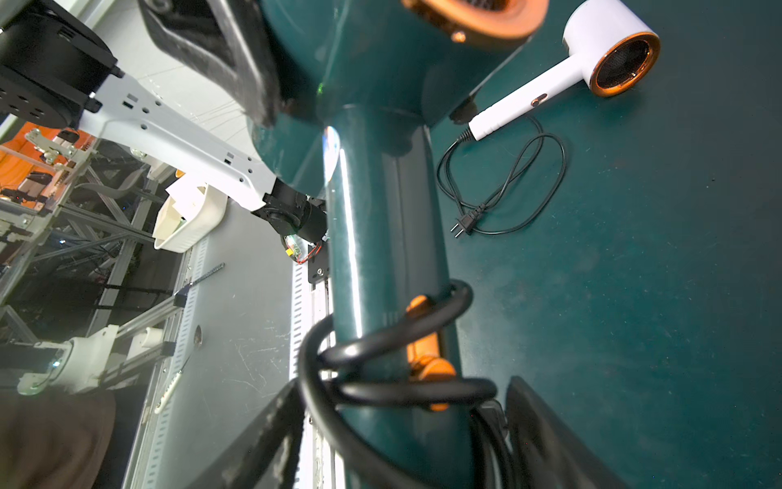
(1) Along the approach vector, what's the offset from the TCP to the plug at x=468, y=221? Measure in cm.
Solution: 31.1 centimetres
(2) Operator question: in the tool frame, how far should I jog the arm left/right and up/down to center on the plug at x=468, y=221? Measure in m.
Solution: right 0.099 metres / down 0.071 metres
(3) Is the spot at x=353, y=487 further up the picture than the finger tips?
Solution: no
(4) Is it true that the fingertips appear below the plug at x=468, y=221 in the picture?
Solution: yes
